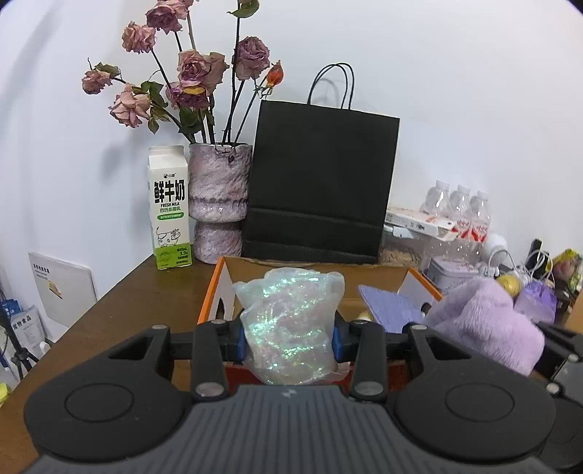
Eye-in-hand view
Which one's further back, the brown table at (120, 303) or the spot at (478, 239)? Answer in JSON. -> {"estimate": "spot at (478, 239)"}
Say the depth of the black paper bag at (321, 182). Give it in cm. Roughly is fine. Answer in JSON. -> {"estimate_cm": 47}
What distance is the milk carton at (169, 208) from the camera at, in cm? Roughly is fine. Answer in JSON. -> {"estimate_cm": 46}
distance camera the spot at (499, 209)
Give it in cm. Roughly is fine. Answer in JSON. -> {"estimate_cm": 55}
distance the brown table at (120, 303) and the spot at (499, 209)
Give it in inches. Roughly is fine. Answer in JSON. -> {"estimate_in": 34}
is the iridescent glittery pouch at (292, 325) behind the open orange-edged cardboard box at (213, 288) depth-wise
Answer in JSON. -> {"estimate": false}
